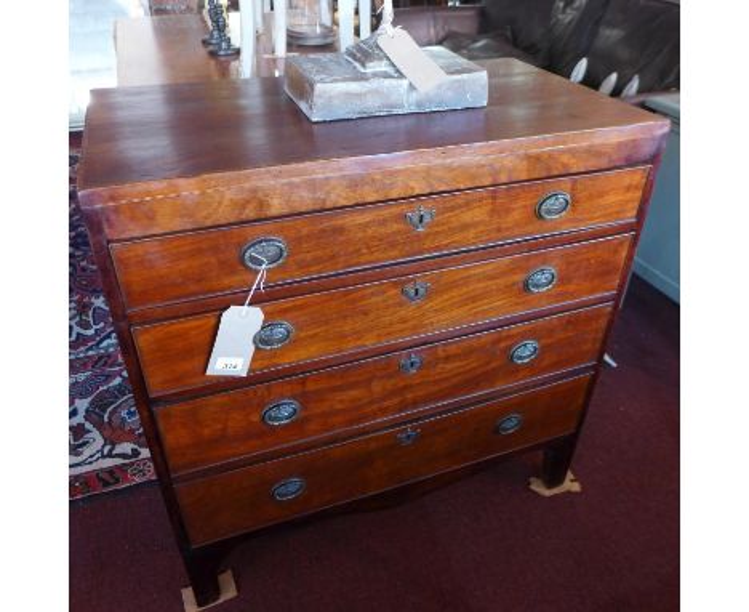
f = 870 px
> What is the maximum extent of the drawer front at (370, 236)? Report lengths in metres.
About 0.800 metres
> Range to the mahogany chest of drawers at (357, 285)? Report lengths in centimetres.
About 136.3 centimetres
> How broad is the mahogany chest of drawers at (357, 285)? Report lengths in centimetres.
About 85.5 centimetres
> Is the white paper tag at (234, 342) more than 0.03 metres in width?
Yes
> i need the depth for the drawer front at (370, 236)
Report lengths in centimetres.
About 131.8 centimetres
